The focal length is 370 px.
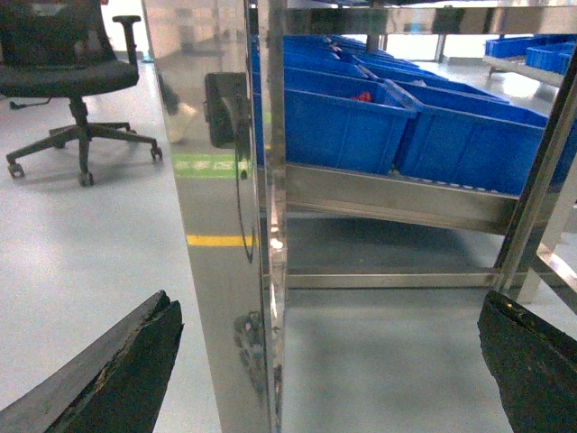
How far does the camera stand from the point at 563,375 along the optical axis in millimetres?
72

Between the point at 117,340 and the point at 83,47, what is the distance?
6.738 ft

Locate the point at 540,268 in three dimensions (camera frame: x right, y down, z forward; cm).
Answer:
(52.2, 9.3, 76.3)

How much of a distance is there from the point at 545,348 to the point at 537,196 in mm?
851

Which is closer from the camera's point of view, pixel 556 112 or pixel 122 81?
pixel 556 112

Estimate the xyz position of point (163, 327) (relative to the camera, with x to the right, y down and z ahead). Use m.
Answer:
(-0.032, 0.025, 0.088)

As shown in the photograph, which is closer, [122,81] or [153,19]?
[153,19]

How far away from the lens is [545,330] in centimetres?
7.8

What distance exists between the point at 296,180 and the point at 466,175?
0.426 m

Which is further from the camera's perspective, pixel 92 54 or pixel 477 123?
pixel 92 54

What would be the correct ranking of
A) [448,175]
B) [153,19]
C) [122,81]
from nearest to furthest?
[153,19] < [448,175] < [122,81]

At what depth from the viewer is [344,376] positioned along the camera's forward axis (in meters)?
0.735

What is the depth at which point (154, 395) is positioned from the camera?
8.7 centimetres

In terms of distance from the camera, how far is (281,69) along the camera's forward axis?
643 millimetres

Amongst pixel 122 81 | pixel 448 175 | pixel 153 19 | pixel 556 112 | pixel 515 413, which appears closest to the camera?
pixel 515 413

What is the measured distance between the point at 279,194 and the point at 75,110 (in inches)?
52.60

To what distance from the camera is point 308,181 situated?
831mm

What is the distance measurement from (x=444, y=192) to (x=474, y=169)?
0.113 meters

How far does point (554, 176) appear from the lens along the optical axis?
0.738 metres

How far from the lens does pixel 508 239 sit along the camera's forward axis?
2.858ft

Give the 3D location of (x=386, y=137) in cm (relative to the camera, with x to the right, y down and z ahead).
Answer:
(20.8, -19.9, 82.5)

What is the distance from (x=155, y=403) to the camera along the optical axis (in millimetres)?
88

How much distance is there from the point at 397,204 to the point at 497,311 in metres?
0.802
